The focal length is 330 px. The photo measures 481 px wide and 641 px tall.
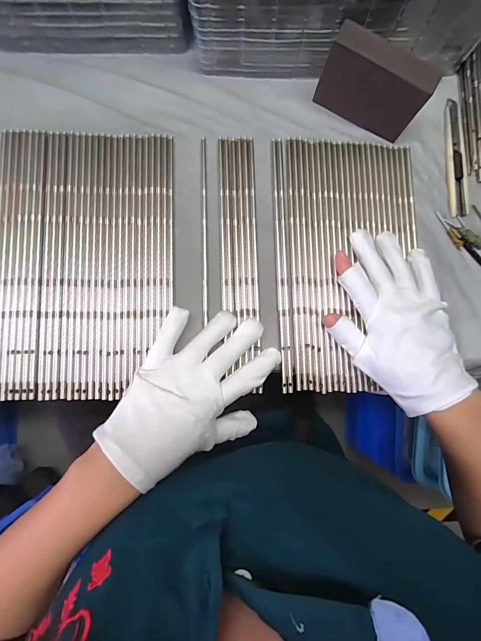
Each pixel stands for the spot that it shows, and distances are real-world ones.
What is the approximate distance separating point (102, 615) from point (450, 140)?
1.608 feet

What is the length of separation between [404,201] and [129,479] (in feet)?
1.18

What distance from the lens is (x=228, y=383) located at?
29.2 cm

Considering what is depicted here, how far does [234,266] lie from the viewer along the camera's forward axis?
0.33 metres

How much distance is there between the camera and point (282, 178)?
0.34 meters

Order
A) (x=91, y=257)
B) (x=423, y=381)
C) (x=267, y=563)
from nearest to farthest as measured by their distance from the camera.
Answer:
(x=267, y=563)
(x=423, y=381)
(x=91, y=257)

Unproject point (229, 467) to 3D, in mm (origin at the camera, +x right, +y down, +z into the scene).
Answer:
(-9, 116, 262)

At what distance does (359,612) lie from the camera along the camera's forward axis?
144mm

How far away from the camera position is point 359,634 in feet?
0.46

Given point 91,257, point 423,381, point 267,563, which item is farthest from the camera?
point 91,257

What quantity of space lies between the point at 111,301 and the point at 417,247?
0.31 m

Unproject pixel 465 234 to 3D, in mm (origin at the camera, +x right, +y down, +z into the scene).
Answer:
(231, -88, 343)

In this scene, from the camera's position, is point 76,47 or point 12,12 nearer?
point 12,12

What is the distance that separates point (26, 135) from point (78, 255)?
12.7cm

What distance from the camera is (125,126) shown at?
334 mm

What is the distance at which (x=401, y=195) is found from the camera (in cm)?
34.3

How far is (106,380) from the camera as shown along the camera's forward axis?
0.31 metres

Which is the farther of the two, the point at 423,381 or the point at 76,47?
the point at 76,47

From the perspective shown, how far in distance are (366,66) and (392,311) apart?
0.22m

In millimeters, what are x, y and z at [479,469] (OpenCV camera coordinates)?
(196, 122, 274)

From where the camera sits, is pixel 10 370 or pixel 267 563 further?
pixel 10 370

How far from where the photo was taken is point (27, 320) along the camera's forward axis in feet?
1.01

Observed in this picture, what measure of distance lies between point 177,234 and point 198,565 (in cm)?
26.5
